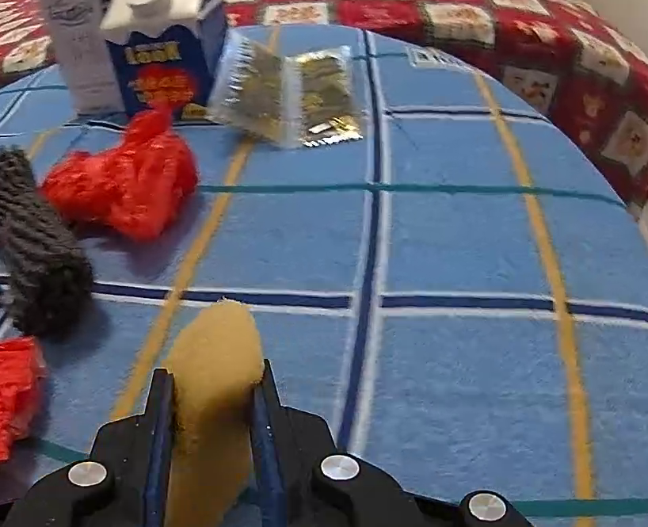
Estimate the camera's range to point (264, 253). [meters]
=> ~0.217 m.
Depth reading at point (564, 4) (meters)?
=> ~0.594 m.
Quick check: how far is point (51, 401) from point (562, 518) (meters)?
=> ~0.184 m.
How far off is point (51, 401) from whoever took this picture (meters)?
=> ~0.160 m.
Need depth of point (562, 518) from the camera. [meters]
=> ~0.122 m.
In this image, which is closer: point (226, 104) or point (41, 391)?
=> Point (41, 391).
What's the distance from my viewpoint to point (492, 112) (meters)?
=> ~0.294 m.
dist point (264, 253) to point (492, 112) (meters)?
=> ~0.183 m.
